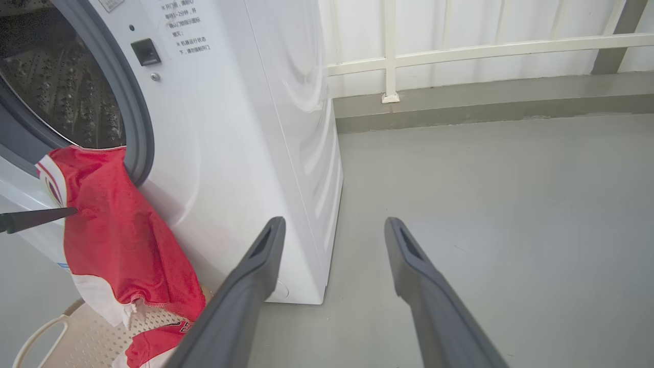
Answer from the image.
Of the small printed label at [186, 28] and the spot at [302, 83], the shallower in depth is the small printed label at [186, 28].
From the viewpoint of this photo, the smooth grey floor at [485, 204] is 22.7 inches away.
The photo places the cream rail at [485, 51] at a depth of 32.2 inches.
The straight-line distance between the small printed label at [186, 28] and the big white washing machine at [244, 128] is 3.5 inches.
The spot at [196, 49] is at a depth of 7.8 inches.
The distance between the camera and the white wall at [511, 20] comes out to 30.7 inches.
